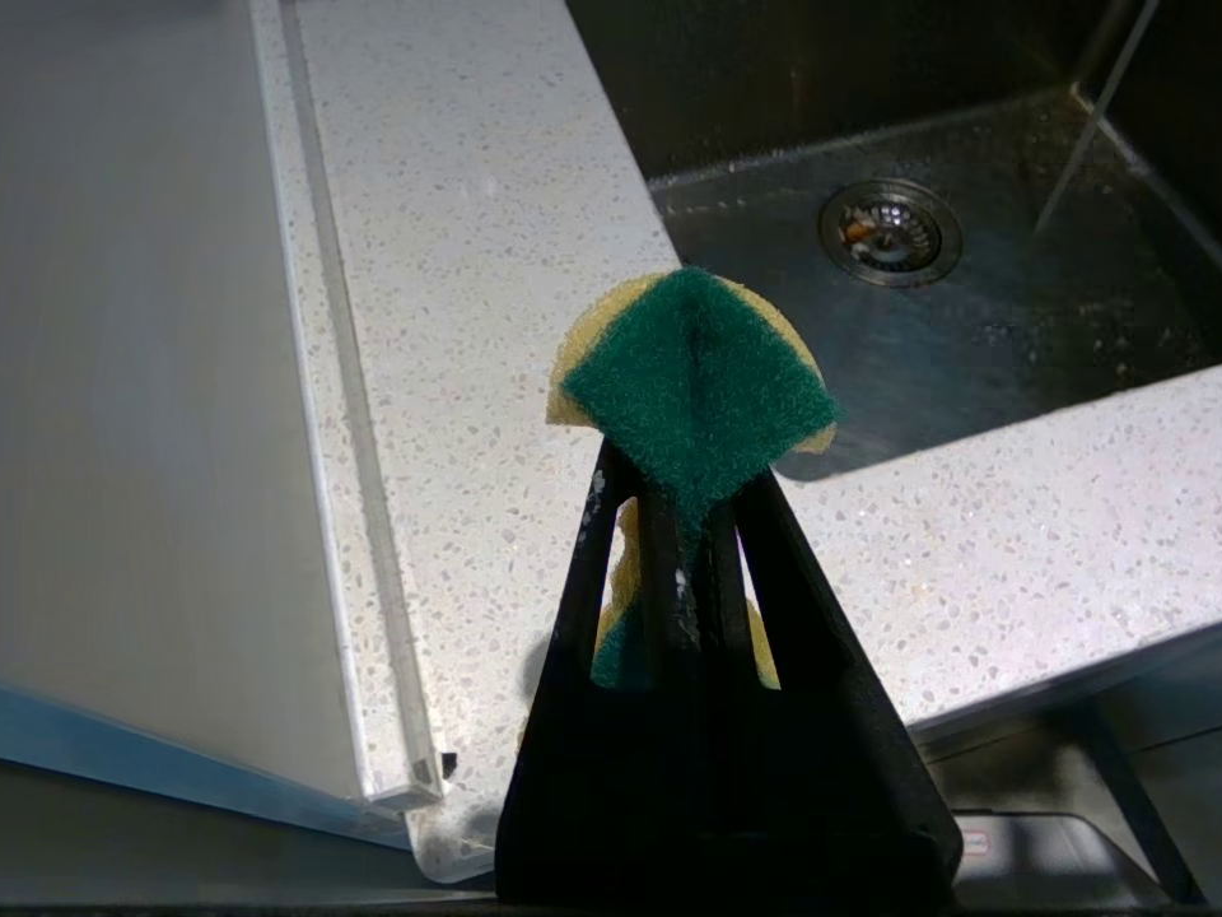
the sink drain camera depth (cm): 69.8
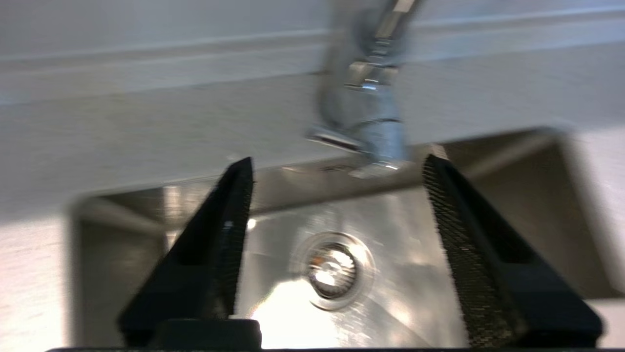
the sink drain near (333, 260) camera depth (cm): 52.3
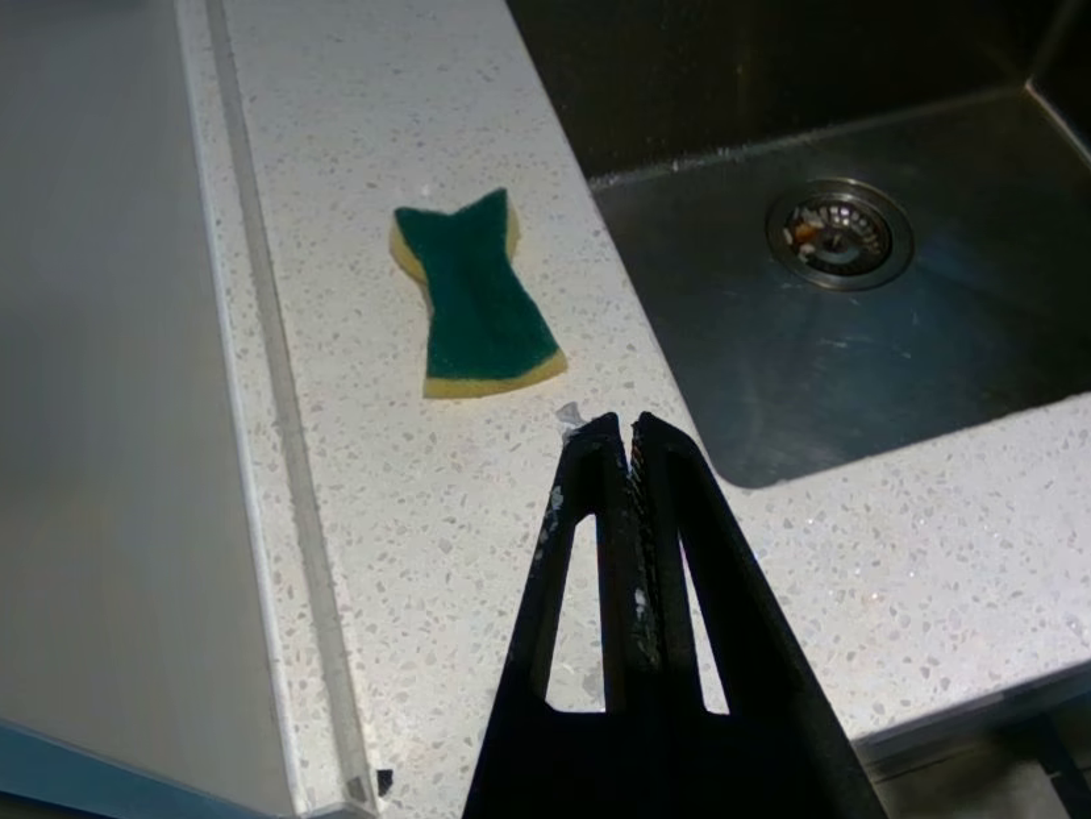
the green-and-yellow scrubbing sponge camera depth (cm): 36.3
